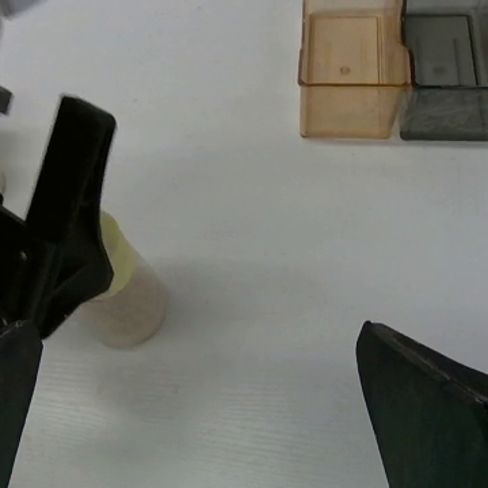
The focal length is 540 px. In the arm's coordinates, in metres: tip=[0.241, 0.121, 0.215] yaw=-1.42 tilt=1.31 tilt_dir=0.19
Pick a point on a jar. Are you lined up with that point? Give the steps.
Jar: at (125, 298)
Spot straight below the gripper: (241, 439)
Error right in the image ≈ -0.070 m
Error up in the image ≈ 0.084 m
Image right, in the arm's axes = (cos(yaw), sin(yaw)) = (cos(-1.42), sin(-1.42)) = (0.150, -0.989)
Image up, in the arm's axes = (-sin(yaw), cos(yaw)) = (0.989, 0.150)
Move = error right × image right + error up × image up = -0.070 × (0.150, -0.989) + 0.084 × (0.989, 0.150) = (0.073, 0.082) m
Goal = tip + move = (0.241, 0.121) + (0.073, 0.082) = (0.314, 0.203) m
Distance to move = √(0.073² + 0.082²) = 0.110 m
Lined up (within 0.02 m)? 0.110 ≥ 0.02, so no
